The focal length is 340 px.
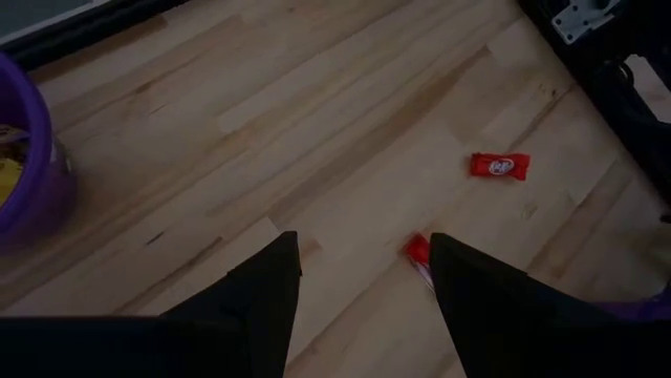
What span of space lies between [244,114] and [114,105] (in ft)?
0.423

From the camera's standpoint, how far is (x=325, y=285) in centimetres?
37.4

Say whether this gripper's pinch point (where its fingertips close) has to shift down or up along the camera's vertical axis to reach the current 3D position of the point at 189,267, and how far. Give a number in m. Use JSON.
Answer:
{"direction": "down", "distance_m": 0.055}

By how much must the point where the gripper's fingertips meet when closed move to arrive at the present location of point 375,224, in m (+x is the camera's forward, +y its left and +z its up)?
(0.296, -0.035, -0.019)

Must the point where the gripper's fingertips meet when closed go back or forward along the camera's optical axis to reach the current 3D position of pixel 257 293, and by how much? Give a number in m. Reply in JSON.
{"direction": "back", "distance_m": 0.043}

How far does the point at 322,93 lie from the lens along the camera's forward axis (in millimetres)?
417

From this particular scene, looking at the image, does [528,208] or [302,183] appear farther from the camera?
[528,208]

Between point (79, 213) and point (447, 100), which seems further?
point (447, 100)

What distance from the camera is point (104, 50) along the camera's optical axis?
13.82 inches

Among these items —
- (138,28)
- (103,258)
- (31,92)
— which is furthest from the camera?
(138,28)

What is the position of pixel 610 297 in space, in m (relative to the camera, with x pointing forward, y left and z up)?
(0.496, -0.403, -0.155)

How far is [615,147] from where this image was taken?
56.0 centimetres

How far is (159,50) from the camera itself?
0.368m

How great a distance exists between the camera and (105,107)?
34.1 centimetres

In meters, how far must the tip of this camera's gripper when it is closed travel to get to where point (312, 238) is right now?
0.274

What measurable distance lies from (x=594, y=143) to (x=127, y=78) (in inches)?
26.35

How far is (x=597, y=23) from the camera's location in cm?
53.9

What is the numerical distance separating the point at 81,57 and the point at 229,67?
0.475 ft

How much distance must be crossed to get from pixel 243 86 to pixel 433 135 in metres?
0.249

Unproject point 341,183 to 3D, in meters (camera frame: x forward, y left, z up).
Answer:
(0.402, -0.004, 0.011)

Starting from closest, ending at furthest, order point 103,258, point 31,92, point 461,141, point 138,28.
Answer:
point 31,92, point 103,258, point 138,28, point 461,141

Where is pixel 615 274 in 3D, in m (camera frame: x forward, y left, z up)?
(0.507, -0.420, -0.124)

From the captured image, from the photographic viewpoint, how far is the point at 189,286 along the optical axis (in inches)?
13.12

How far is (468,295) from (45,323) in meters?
0.078

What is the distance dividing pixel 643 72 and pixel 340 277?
0.676 m

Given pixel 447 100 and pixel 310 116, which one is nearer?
pixel 310 116

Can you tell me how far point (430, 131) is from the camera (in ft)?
1.489
